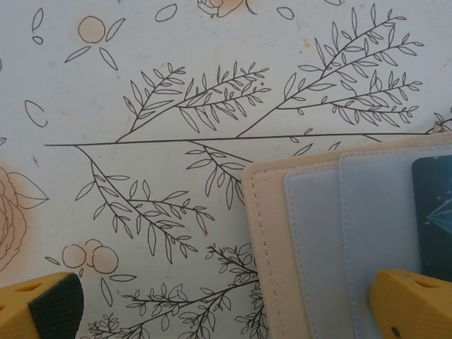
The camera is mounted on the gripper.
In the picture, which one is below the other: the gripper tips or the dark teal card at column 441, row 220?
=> The gripper tips.
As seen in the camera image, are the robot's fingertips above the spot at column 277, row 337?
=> Yes.
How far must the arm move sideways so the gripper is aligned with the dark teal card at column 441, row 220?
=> Right 67mm.
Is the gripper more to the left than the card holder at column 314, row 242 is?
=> Yes.
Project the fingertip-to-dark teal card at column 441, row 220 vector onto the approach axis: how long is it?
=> Roughly 9mm.
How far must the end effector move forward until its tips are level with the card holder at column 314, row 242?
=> Roughly 9mm.
